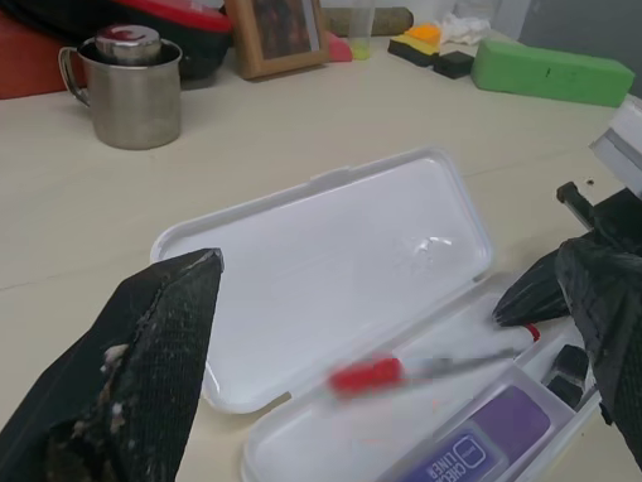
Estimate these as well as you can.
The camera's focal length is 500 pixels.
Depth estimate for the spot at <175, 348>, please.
7.8 centimeters

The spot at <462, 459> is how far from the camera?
22.0 centimeters

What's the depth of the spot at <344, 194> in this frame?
29.0 centimeters

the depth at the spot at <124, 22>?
43.5 centimeters

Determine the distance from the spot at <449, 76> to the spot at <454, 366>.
51.4 centimeters

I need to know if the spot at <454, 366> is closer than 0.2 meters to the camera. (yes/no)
No

